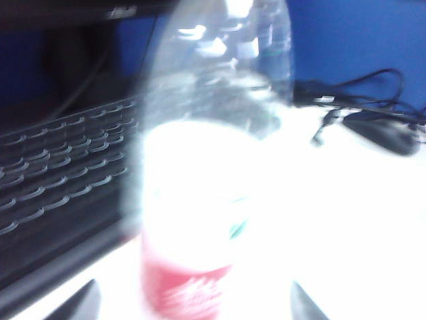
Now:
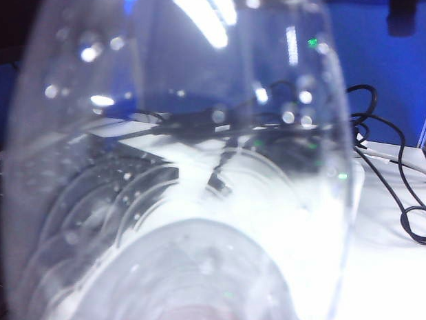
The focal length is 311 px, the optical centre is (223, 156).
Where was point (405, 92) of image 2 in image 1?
out of view
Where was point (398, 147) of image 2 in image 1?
out of view
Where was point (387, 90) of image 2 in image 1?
out of view
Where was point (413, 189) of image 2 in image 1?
out of view
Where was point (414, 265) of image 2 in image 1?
out of view
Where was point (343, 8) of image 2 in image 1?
out of view
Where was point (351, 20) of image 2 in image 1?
out of view
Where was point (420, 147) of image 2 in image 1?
out of view
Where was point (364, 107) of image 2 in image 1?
out of view
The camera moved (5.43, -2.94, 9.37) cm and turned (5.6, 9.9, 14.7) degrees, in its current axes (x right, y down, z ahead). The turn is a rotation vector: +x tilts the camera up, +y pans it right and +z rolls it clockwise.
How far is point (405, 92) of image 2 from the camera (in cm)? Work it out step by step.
Match in image 1: out of view, so can't triangulate
Depth by eye ≈ 52.9 cm
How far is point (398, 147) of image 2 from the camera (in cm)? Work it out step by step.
Match in image 1: out of view, so can't triangulate
Depth by eye ≈ 54.5 cm
